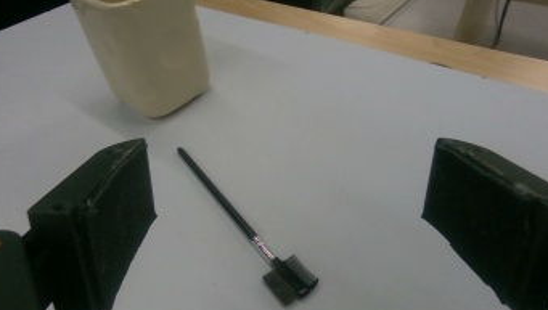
Prompt: What's the z-distance of the light brush at 243,225 from the camera? Write numbers in words.
Response: Twenty-three centimetres.

Prompt: Distance from the spot at 421,66 to the light brush at 243,225? Write numbers in words.
Response: Twenty-six centimetres.

Prompt: Estimate the distance between the camera and the spot at 421,66. Write numbers in words.
Response: Thirty-seven centimetres.

Prompt: Range to the spot at 45,44? Write numbers in words.
Response: Forty-seven centimetres.

Prompt: How much distance separates the camera from the spot at 484,241? Write numbers in words.
Response: Eight centimetres.

